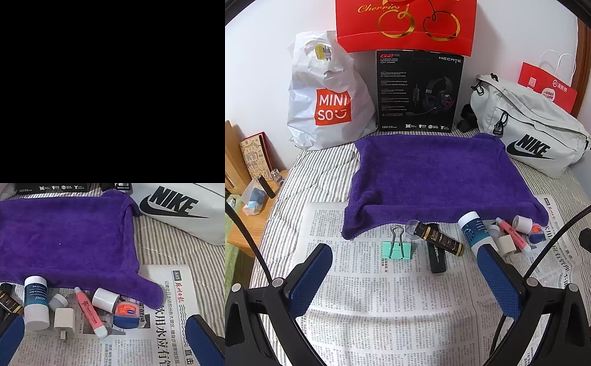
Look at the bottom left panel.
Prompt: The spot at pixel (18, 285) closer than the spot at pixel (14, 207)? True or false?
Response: True.

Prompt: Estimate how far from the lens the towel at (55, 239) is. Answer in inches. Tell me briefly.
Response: It's 13.8 inches away.

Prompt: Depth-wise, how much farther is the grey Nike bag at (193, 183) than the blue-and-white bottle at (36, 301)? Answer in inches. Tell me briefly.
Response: 2.2 inches more distance.

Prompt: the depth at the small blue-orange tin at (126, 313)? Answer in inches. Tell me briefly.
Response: That's 9.9 inches.

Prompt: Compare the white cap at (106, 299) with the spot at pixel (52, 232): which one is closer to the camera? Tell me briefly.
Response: It looks like the white cap at (106, 299) is nearer.

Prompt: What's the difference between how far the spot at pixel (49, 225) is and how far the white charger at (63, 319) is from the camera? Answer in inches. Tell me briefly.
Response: About 5.4 inches further away.

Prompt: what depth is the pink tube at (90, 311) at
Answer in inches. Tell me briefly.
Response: I'd say 10.2 inches.

